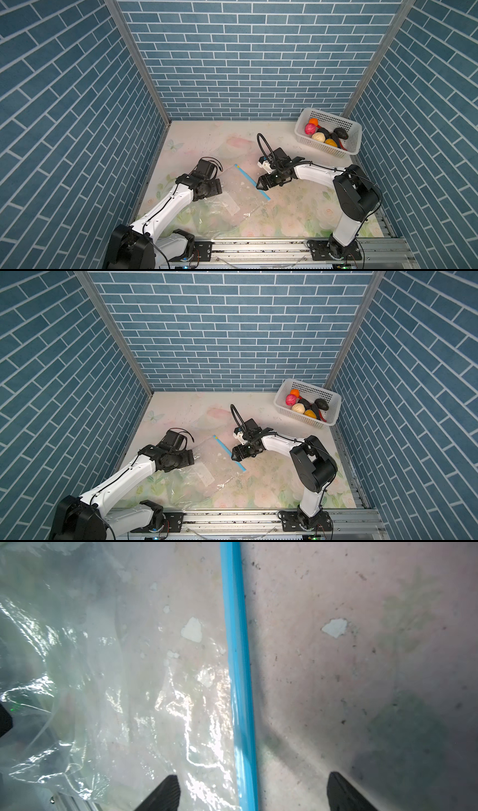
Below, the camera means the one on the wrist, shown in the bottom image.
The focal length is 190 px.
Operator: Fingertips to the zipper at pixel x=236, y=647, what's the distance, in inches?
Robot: 2.8 inches
